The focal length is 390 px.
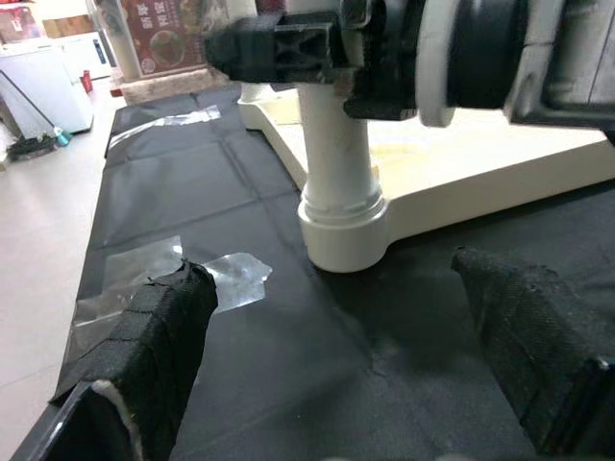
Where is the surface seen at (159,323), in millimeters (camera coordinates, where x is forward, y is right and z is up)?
(74, -28, -17)

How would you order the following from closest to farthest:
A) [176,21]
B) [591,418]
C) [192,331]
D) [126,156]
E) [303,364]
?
[591,418]
[192,331]
[303,364]
[126,156]
[176,21]

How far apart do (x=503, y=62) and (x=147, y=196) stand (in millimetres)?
354

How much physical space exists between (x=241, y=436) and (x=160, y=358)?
121 mm

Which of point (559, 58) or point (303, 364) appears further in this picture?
point (303, 364)

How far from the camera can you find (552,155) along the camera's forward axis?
0.26 m

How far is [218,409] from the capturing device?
0.18 meters

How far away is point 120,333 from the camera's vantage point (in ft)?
0.23

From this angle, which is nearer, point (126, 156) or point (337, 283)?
point (337, 283)

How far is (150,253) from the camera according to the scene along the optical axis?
0.31 m

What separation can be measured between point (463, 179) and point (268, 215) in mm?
157

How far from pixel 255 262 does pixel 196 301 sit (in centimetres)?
18.6

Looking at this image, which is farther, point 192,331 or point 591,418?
point 192,331

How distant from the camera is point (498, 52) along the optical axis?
0.394 feet

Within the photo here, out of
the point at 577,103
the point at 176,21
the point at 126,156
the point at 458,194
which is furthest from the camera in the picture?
the point at 176,21

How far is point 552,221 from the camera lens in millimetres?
267

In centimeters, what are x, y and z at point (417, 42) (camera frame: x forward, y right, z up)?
(13.3, 3.7, 6.5)

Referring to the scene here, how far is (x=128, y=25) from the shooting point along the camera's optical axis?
958 millimetres

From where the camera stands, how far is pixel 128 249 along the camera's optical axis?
31.6 centimetres

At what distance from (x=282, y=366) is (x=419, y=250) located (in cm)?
12.0

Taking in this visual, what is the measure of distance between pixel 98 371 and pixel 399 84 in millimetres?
134

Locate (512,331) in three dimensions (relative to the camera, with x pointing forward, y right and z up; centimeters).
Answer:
(7.9, 4.1, -2.0)

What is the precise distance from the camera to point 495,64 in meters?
0.12
